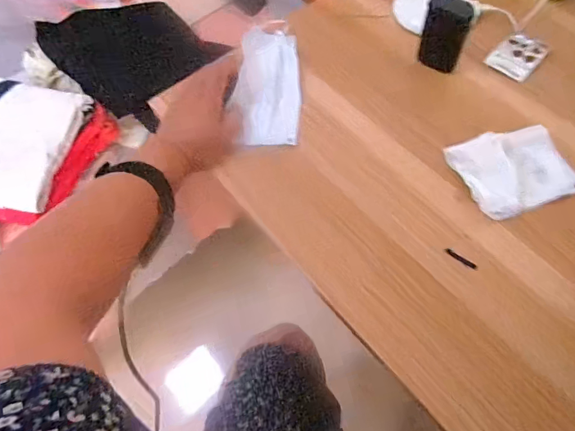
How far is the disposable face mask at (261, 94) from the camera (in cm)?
49.7
